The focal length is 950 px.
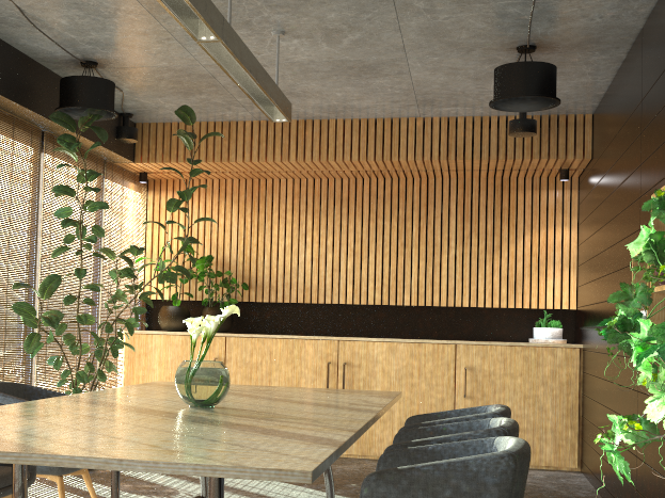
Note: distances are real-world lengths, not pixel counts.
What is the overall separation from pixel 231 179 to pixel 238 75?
5.27 meters

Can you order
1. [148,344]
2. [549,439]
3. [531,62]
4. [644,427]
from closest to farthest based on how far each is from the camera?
[644,427] → [531,62] → [549,439] → [148,344]

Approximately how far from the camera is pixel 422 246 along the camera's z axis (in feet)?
34.9

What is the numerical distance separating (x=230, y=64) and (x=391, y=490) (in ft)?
9.65

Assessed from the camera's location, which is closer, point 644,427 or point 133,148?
point 644,427

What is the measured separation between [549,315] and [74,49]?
5907 millimetres

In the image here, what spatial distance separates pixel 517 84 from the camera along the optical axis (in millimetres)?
7025

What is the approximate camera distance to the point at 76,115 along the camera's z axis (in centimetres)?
764

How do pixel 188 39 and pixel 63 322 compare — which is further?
pixel 63 322

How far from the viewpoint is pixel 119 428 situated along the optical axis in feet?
12.5

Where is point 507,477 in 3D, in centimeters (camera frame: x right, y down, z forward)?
(64, 84, 352)

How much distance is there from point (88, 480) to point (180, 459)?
3.41 metres

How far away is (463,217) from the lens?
1080cm

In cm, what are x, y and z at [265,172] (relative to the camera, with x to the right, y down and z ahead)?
(-75, -86, 1057)

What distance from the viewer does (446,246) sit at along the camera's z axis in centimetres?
1060

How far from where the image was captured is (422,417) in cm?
594

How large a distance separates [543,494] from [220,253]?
4.64 meters

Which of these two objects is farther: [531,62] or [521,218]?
[521,218]

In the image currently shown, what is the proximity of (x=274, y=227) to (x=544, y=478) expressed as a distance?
4032 mm

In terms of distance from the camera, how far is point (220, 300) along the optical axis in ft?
35.8

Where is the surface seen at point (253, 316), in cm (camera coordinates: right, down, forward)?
(-93, 79, 1104)

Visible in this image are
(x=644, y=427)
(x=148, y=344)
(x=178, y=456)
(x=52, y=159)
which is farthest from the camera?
(x=148, y=344)

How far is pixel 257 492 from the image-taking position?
7.67 metres
